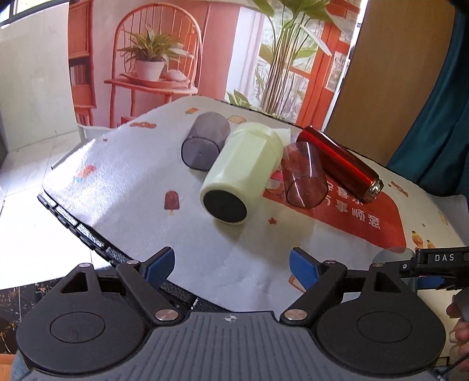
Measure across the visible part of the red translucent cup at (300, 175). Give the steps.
Physical size ≈ 6.2 cm
Edge pixels: (283, 179), (324, 171)
Size in pixels = √((324 - 283)² + (179 - 171)²) = 42 px
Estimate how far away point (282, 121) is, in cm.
57.1
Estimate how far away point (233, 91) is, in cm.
72.9
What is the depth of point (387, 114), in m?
0.49
